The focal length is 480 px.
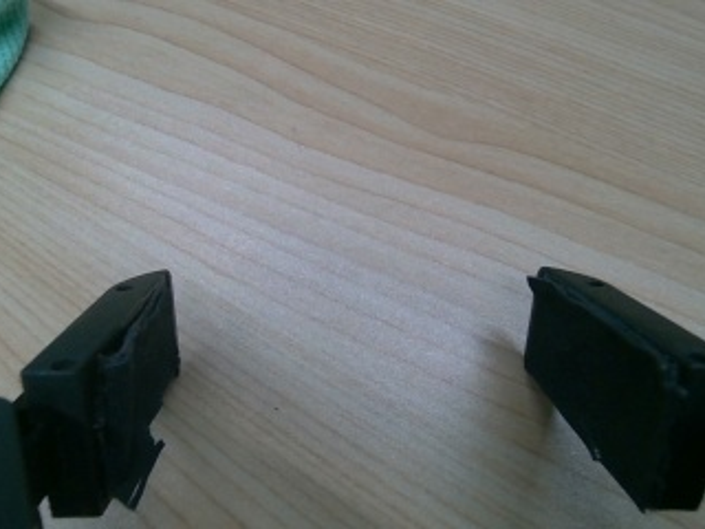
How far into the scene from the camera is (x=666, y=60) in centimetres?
16.3

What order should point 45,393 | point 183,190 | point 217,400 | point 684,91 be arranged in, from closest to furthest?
1. point 45,393
2. point 217,400
3. point 183,190
4. point 684,91

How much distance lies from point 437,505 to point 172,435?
0.05 m

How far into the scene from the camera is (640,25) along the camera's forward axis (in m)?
0.17

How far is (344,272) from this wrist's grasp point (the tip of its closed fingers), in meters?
0.007

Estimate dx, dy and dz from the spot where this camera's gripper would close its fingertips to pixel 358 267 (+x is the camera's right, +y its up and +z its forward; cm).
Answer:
(0.2, 0.8, 0.3)

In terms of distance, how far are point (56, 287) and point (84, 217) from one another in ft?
0.07

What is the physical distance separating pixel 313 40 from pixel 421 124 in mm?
49

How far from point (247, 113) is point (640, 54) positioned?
0.13 metres

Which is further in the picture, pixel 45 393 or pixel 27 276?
pixel 27 276

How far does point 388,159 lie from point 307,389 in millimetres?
67

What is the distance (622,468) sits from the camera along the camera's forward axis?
72 millimetres

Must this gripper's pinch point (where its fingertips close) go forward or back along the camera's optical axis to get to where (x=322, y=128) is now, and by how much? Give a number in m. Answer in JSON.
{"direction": "forward", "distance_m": 0.025}

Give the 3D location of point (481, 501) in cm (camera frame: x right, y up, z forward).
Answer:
(2.4, -4.5, 9.3)

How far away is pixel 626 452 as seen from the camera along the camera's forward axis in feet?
0.23

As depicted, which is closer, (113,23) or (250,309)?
(250,309)

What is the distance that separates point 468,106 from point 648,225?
58mm

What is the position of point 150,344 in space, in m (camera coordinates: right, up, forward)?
(-0.032, -0.013, 0.073)

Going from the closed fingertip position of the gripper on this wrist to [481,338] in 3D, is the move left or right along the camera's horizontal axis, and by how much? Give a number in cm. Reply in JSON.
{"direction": "right", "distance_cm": 2.9}

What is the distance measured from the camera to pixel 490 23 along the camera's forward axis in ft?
0.55

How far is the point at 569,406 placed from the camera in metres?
0.08

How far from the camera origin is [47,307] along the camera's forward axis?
0.10m

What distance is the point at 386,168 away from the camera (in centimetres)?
13.2

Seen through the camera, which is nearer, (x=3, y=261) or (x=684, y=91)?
(x=3, y=261)

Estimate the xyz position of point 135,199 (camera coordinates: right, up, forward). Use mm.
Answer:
(-57, 17, 121)

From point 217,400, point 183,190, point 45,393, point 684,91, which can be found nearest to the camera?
point 45,393

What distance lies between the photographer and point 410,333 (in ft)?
0.36
